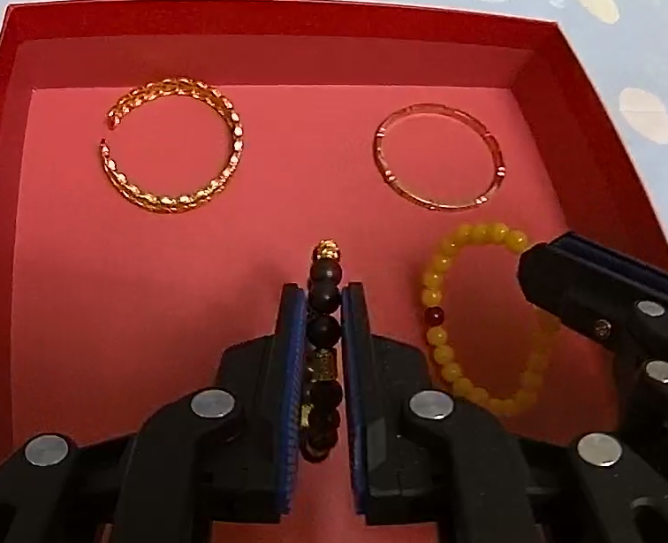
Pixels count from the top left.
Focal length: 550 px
<question>the camera and the point at (290,175) more than 300 mm apart?</question>
<answer>No.</answer>
<question>At what distance from the camera does the point at (171,121) appear? (in millimetres) A rough figure will do.</question>
<answer>207 mm.</answer>
<question>How far into the scene is the point at (596,202), counting from the camera? (in millimetres) A rough figure will do.</question>
<answer>219 mm.</answer>
<question>Please report the distance between the lens and the point at (455,337). (in millimetres) A rough figure will do.</question>
<answer>203 mm.</answer>
<question>What is the distance between the camera and the point at (468,286)? (in millimetres) A rough figure will do.</question>
<answer>213 mm.</answer>
